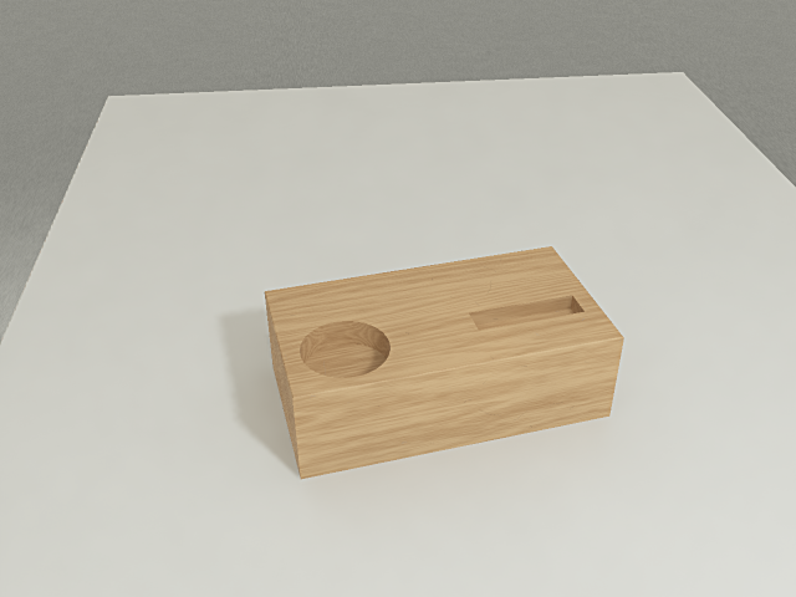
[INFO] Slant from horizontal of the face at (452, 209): 0°
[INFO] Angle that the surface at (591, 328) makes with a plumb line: 90°
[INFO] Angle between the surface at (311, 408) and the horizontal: 90°
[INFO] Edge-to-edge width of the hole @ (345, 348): 4 cm
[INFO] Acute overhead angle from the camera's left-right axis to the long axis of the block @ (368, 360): 15°
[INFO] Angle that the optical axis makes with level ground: 36°
